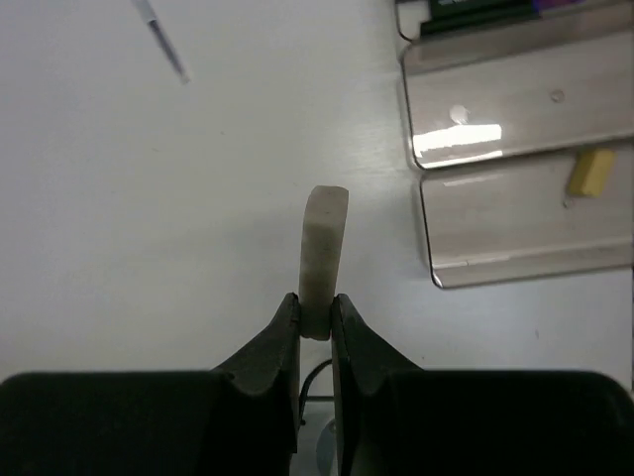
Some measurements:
From this camera angle, which side of the pale eraser should you avoid searching to find the small yellow block at 590,171: right or left?
(A) right
(B) left

B

Is it accurate to tell a viewer of this photo that the small yellow block at 590,171 sits on the right side of the pale eraser?
(A) no
(B) yes

B

Pulled directly away from the camera, would the pale eraser lead the way ahead of the small yellow block at 590,171?
(A) yes
(B) no

B

